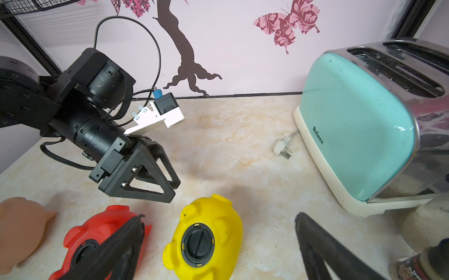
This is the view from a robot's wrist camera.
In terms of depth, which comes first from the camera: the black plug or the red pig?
the black plug
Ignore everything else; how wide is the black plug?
about 4.5 cm
